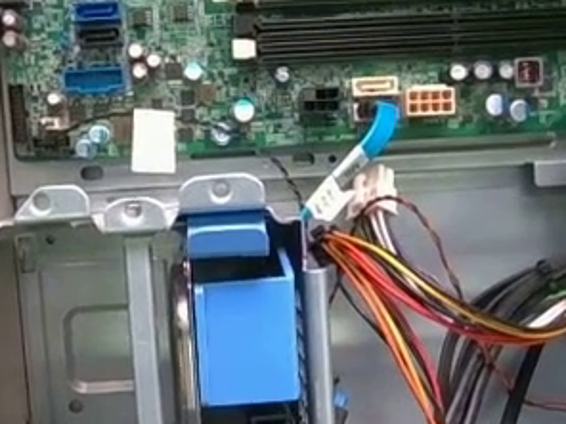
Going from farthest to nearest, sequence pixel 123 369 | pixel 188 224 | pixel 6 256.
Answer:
1. pixel 123 369
2. pixel 6 256
3. pixel 188 224

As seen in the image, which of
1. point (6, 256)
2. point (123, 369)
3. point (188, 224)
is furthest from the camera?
point (123, 369)

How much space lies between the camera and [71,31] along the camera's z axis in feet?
0.958

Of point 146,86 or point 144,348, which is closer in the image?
point 144,348

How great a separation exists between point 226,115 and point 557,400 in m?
0.189

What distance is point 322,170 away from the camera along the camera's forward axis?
31.1 cm

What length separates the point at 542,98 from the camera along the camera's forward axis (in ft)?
1.020

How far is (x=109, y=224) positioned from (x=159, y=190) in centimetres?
15.0

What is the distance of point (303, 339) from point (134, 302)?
0.127 ft

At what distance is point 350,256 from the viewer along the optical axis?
269 mm

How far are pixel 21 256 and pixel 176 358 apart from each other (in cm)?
16.6

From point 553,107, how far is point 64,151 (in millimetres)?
196

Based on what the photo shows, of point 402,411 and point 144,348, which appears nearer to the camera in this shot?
point 144,348

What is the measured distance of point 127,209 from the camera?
15.6 cm

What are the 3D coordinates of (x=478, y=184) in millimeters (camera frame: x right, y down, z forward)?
(81, -11, 321)

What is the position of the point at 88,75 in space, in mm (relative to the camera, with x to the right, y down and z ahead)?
(-75, -53, 291)

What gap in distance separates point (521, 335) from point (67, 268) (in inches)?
7.04

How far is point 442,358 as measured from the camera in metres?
0.277

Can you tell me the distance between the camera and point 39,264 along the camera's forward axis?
0.309 metres

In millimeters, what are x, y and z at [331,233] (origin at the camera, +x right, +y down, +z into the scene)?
(18, 9, 286)

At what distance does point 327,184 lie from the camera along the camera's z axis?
0.828 feet

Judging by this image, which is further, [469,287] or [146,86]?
[469,287]

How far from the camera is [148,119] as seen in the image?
0.246 metres
